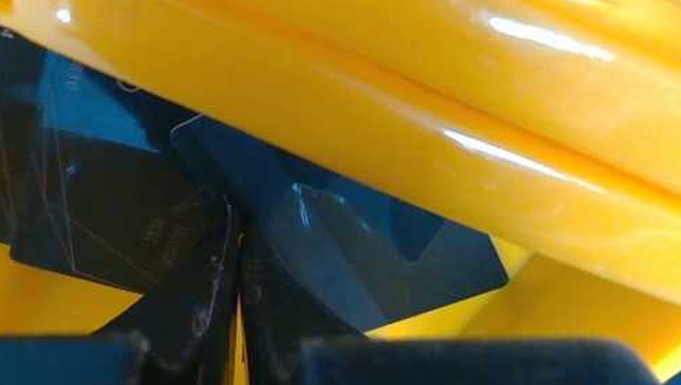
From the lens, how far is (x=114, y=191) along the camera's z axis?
136 millimetres

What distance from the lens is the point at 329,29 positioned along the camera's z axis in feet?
0.21

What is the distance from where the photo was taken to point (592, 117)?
71 millimetres

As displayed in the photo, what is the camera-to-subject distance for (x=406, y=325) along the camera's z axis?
176 millimetres

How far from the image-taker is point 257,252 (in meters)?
0.12

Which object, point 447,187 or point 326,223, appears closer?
point 447,187

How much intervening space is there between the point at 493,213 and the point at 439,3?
0.03 metres

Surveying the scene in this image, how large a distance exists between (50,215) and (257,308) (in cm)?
7.6

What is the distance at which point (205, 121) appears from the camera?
0.13 m

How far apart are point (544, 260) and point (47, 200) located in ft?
0.41

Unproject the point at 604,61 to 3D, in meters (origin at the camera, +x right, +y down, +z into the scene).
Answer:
(0.027, -0.014, 0.067)

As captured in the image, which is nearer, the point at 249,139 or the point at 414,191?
the point at 414,191

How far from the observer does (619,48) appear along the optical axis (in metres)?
0.07

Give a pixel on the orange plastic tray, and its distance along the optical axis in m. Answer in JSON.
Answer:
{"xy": [390, 109], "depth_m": 0.069}

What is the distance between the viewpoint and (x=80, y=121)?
0.412ft

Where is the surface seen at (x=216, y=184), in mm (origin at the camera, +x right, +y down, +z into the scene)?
(-29, -2, 138)

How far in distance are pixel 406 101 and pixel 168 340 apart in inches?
1.61
